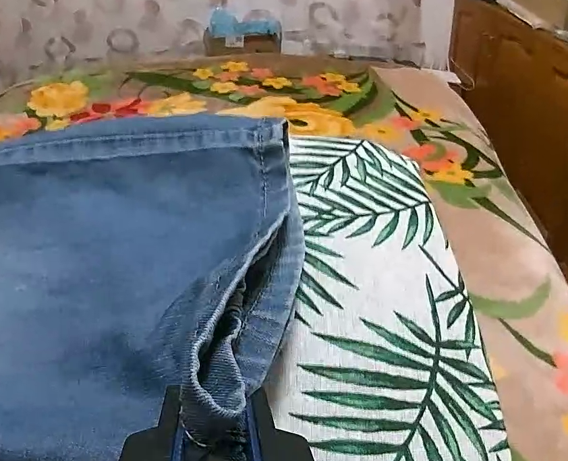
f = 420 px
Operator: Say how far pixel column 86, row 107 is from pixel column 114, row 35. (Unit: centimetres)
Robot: It's about 102.8 centimetres.
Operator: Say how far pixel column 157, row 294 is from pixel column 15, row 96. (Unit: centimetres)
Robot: It's about 126.8 centimetres.
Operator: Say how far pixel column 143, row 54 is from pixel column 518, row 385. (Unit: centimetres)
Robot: It's about 195.4 centimetres.
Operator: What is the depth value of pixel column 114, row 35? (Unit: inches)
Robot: Estimated at 68.9 inches.
